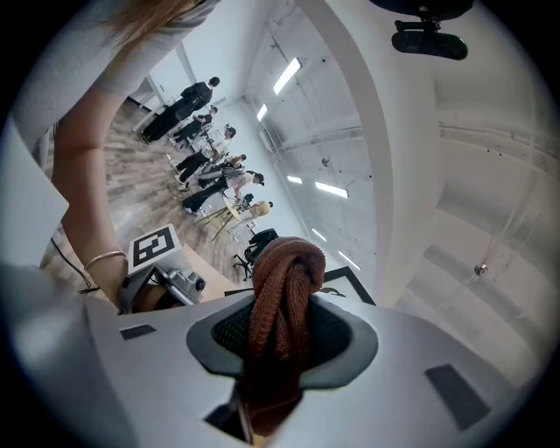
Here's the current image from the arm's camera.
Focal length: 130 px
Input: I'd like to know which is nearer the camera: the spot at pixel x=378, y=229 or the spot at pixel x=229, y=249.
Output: spot at pixel x=378, y=229
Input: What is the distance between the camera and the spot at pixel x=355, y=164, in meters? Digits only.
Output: 3.20
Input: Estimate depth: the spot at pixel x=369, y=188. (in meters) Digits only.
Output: 3.28
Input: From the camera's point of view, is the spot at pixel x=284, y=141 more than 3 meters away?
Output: yes
